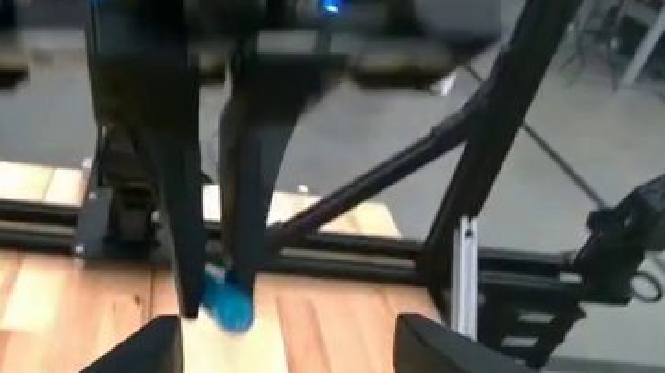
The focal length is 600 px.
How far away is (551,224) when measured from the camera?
2.996 m

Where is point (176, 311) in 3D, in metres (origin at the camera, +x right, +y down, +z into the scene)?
(-0.163, 0.130, 0.600)

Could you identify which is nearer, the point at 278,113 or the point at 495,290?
the point at 278,113

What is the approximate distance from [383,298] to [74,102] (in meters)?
2.543

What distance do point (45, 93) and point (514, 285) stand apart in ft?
8.801

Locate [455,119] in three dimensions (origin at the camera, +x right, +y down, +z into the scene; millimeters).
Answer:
(123, -68, 653)

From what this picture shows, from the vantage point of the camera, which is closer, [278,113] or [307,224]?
[278,113]

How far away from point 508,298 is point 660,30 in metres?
5.172

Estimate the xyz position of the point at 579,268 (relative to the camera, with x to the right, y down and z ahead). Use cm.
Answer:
(32.1, 11.1, 84.0)

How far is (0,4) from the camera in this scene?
0.151 m

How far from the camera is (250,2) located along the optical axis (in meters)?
0.175

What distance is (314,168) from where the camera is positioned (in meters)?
2.840

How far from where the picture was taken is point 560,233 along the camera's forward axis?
2.927 m

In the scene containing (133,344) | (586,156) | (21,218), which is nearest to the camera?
(133,344)

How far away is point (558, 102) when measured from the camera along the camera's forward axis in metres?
4.661

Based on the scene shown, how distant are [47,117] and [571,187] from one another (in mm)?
2703

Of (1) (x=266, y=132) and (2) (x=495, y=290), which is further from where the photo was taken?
(2) (x=495, y=290)

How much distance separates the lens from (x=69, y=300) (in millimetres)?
570

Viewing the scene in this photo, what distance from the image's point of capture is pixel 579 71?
551.3cm

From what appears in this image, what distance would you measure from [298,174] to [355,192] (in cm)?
209.8

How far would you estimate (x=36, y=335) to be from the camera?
1.709ft

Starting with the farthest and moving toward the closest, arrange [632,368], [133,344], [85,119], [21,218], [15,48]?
[85,119] → [632,368] → [21,218] → [15,48] → [133,344]

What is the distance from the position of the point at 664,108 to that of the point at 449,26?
18.353 feet
